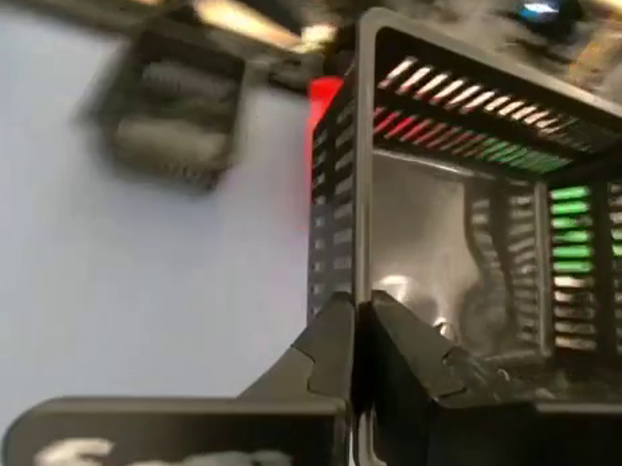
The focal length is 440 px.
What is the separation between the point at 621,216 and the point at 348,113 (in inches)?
5.39

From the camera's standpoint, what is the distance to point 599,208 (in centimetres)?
19.0

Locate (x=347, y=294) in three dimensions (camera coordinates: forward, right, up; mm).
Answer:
(103, 9, -15)

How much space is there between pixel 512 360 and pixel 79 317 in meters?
0.245

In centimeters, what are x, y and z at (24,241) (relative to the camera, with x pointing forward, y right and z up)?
(28.6, -18.9, -0.5)

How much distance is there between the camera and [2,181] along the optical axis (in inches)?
12.04

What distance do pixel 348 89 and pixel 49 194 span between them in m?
0.274

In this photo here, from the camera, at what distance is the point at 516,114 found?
16.2 cm

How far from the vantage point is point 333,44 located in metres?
0.462

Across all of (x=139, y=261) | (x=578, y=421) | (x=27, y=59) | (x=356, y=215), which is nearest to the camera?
(x=578, y=421)

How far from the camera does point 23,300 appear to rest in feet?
0.866

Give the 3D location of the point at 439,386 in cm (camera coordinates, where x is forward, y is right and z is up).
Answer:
(6.1, 1.8, -2.2)

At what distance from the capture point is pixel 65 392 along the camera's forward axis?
242 mm

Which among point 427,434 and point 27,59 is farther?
point 27,59

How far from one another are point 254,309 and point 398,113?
0.639ft

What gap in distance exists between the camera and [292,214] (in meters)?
0.377

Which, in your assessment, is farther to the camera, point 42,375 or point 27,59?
point 27,59

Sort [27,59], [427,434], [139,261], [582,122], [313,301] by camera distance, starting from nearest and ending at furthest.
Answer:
[427,434] → [313,301] → [582,122] → [139,261] → [27,59]

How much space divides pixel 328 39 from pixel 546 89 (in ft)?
1.158

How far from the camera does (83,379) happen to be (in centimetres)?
24.9

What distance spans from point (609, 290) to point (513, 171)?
6.5cm

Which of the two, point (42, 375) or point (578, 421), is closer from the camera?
point (578, 421)

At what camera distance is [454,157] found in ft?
0.623
